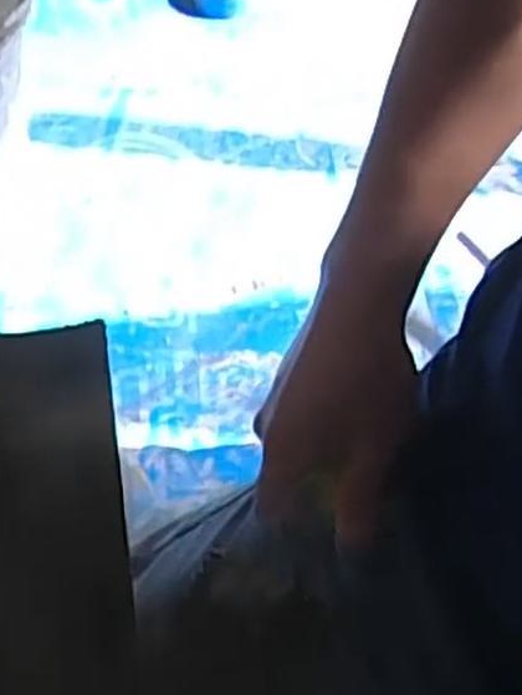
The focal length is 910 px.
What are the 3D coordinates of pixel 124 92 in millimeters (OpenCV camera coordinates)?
(-173, -323, 1152)

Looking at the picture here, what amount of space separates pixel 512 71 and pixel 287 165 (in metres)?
0.662

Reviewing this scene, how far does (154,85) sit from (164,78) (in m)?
0.015

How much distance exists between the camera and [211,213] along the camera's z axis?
3.491 ft

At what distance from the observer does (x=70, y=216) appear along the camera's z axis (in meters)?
1.026

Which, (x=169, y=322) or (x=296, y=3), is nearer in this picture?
(x=169, y=322)

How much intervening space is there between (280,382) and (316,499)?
61 millimetres

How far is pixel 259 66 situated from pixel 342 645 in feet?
2.755

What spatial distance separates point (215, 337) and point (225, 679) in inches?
19.02

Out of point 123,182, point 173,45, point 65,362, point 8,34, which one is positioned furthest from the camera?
point 173,45

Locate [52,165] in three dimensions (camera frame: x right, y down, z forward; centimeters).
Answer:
(-24.8, -21.6, 107.7)

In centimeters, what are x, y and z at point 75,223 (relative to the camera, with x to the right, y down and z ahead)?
(-21.0, -14.0, 102.2)

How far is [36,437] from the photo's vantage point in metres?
0.517

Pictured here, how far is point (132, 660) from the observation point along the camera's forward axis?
1.702 ft

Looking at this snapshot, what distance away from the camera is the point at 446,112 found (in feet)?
1.503

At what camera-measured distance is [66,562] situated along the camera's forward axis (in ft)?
1.718

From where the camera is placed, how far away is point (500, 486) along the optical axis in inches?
21.78

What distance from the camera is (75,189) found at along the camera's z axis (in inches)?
41.52

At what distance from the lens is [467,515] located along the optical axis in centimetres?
55.6

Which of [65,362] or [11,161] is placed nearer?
[65,362]

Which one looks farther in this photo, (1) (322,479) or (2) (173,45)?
(2) (173,45)

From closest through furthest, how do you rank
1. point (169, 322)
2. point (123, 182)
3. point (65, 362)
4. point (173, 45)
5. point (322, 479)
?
1. point (322, 479)
2. point (65, 362)
3. point (169, 322)
4. point (123, 182)
5. point (173, 45)

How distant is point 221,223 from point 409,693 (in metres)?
0.642
